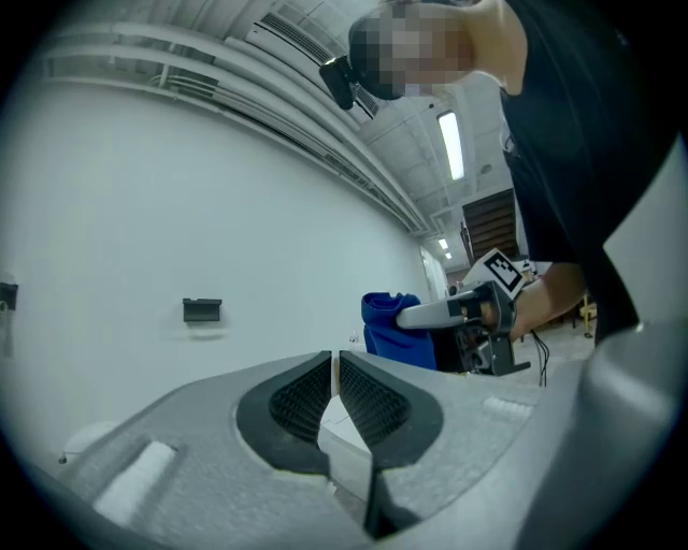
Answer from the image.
**Is the distance from the camera to the point at (447, 244) greater than the distance to the point at (221, 176)?**
yes

**How far into the scene is the point at (223, 277), counting from the camera?**
around 75 centimetres

**If I'm looking through this camera, how far away is the point at (470, 175)?**
around 230 centimetres

